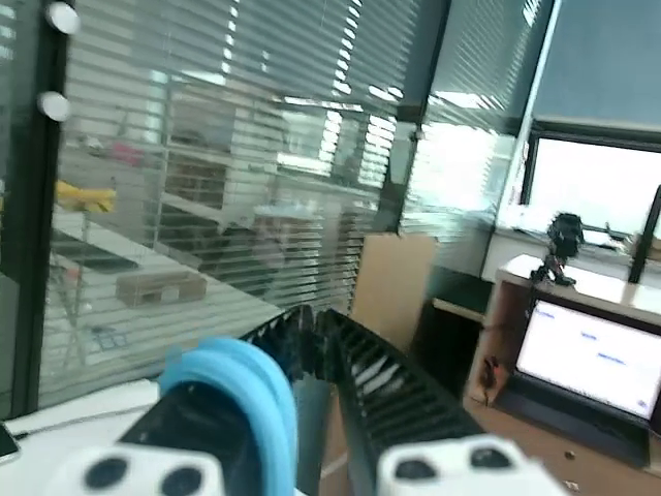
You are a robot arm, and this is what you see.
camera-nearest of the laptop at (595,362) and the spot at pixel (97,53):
spot at pixel (97,53)
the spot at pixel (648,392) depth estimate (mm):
1085
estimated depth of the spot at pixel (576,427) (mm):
1081
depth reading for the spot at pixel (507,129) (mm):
1674
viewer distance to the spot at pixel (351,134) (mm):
1001
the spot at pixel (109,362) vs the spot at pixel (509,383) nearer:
spot at pixel (109,362)
